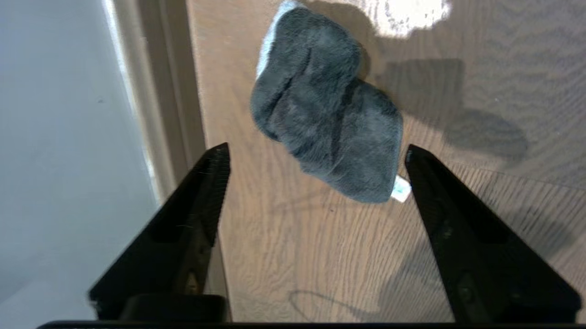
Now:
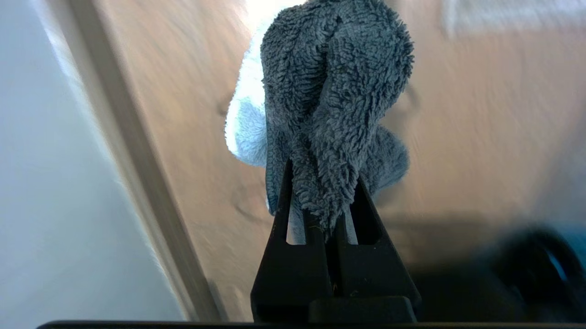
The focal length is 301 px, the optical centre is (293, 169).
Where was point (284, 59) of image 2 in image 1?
moved
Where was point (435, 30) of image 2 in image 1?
out of view
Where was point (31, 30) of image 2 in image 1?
[113, 138]
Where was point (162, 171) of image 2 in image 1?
[216, 241]
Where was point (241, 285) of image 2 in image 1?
out of view
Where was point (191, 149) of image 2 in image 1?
[251, 237]
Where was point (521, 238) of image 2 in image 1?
out of view
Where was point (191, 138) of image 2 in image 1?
[254, 229]
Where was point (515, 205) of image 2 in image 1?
out of view
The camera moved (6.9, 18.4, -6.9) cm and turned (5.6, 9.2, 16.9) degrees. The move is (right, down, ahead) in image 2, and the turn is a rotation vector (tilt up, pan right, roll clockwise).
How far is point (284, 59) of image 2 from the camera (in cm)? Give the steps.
Same point in image 1: it moved, so can't triangulate
Depth ≈ 10.7 cm
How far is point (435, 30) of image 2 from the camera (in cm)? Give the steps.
Same point in image 1: out of view, so can't triangulate
Depth ≈ 34.5 cm
